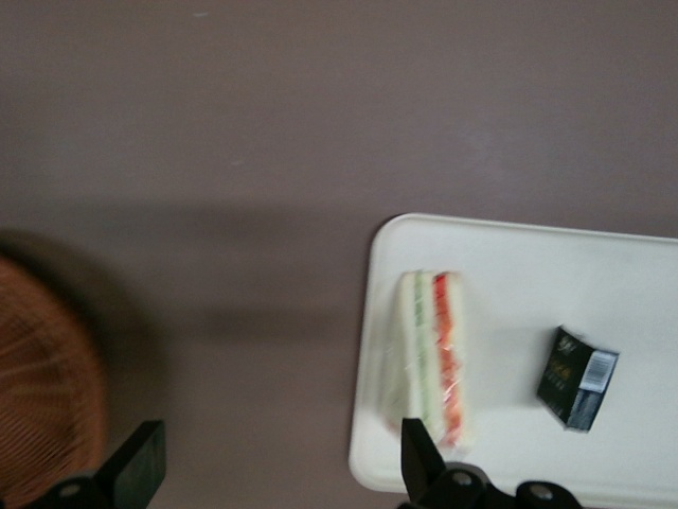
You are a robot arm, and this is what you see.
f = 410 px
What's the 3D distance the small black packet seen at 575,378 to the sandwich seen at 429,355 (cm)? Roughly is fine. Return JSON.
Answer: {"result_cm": 13}
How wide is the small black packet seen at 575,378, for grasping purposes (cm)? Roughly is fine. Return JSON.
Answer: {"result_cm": 5}
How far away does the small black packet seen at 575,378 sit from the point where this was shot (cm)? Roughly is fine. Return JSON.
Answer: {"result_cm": 34}
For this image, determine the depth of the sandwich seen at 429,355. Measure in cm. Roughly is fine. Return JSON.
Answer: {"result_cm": 32}
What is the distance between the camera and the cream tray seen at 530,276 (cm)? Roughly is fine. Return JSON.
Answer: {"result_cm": 37}
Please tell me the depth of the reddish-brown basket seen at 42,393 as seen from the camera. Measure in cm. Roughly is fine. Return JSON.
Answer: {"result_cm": 37}
